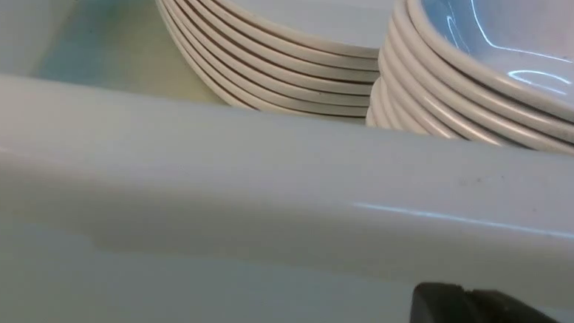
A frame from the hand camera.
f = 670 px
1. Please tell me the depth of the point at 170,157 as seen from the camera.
It's about 10.9 centimetres away.
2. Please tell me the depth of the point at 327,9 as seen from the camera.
It's about 41.0 centimetres away.
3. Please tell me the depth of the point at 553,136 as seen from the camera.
It's about 19.6 centimetres away.
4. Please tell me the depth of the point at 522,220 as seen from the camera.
It's about 11.1 centimetres away.
